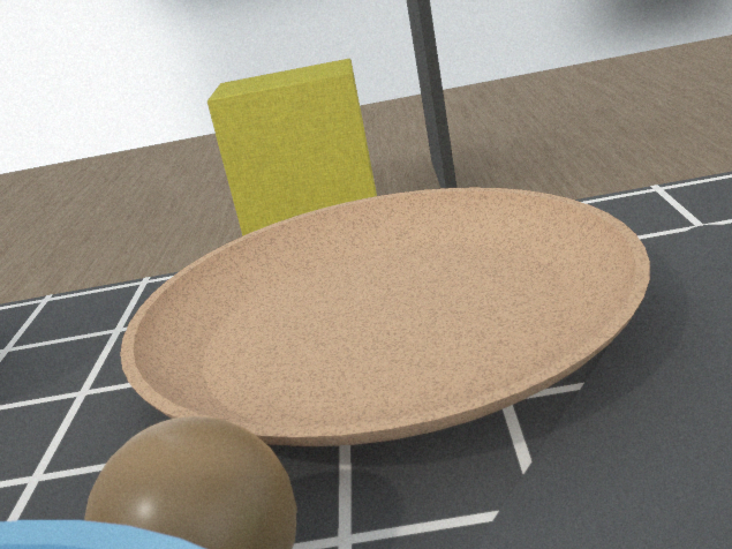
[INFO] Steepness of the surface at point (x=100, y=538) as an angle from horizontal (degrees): 0 degrees
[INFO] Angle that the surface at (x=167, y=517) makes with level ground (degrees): 50 degrees
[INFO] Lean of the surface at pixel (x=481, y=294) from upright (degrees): 90 degrees
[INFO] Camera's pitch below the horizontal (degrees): 24 degrees
